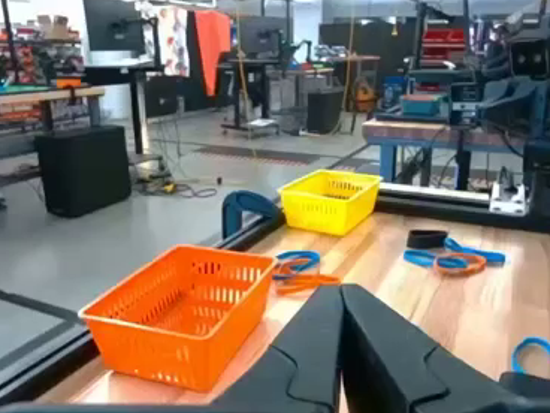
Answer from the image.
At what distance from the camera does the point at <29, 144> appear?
358.2 cm
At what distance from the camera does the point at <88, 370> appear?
39.3 cm
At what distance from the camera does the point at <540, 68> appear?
53.8 cm
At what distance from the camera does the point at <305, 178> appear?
78.6 cm
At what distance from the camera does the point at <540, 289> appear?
51.3 cm
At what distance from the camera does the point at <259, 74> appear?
552.5 cm
